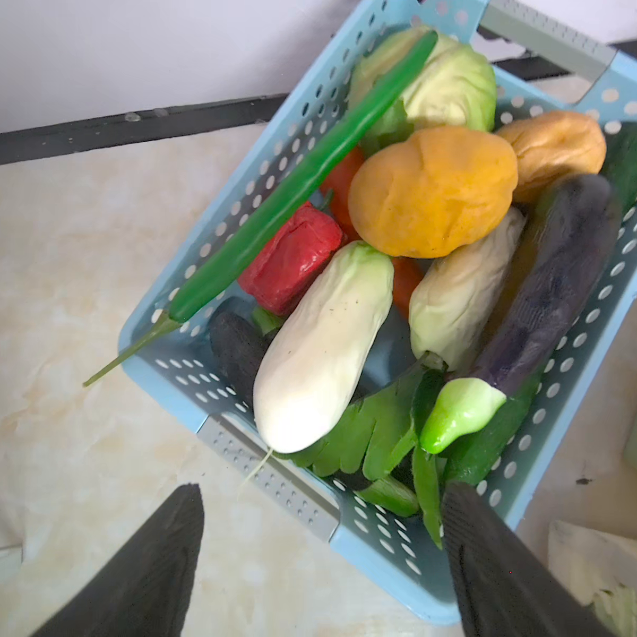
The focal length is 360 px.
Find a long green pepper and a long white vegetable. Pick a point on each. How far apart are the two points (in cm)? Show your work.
Long green pepper: at (215, 275), depth ~ 19.0 cm
Long white vegetable: at (311, 366), depth ~ 18.0 cm
Difference across the image ~ 6.7 cm
Depth difference = 19.0 - 18.0 = 1.0 cm
Total distance = sqrt(difference across the image**2 + depth difference**2) = sqrt(6.7**2 + 1.0**2) = 6.8 cm
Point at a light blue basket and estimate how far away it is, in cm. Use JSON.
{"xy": [385, 545], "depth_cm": 17.3}
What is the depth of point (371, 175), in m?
0.192
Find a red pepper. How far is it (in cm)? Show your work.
Location: (293, 257)
Opposite edges: (258, 302), (330, 216)
Span in pixels = sqrt((330 - 258)**2 + (302 - 216)**2) = 112 px
Real span ~ 6.8 cm
Depth = focal length * real span / span in pixels = 360 * 6.8 / 112 = 21.9 cm
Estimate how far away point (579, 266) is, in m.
0.167
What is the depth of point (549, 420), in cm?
17.5
